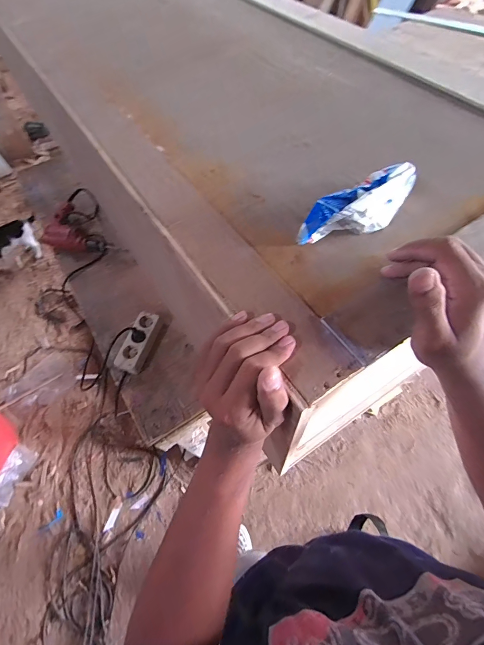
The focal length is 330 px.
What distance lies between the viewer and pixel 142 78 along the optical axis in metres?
0.623

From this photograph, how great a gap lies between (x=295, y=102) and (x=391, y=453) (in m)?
1.492

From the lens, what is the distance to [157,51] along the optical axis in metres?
0.694

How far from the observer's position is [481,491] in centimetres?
36.9

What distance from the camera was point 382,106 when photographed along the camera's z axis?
1.615 ft

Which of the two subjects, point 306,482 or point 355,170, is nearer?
point 355,170

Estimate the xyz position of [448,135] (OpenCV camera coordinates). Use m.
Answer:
(0.272, -0.247, 0.440)

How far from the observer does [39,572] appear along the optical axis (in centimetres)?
136.4

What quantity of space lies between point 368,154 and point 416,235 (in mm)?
146

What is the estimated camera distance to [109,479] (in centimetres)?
150.5

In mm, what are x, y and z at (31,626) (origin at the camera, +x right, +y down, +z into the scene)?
(-808, 1167, 1281)

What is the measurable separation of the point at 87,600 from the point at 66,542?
23.1 cm

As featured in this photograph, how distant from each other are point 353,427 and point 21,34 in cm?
173.4

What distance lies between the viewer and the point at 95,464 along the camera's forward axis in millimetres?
1533

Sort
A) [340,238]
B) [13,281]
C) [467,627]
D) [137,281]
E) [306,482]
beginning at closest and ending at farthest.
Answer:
[467,627], [340,238], [137,281], [306,482], [13,281]

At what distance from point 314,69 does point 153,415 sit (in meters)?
0.782

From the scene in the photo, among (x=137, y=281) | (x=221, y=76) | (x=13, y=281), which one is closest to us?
(x=221, y=76)

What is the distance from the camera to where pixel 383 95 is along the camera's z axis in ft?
1.675

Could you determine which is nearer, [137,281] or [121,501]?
[137,281]

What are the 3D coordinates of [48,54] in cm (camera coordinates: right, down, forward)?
(-40.0, -55.6, 69.1)

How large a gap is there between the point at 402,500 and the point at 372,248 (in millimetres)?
1461

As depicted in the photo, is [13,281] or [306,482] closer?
[306,482]

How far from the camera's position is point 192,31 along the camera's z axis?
2.369 ft
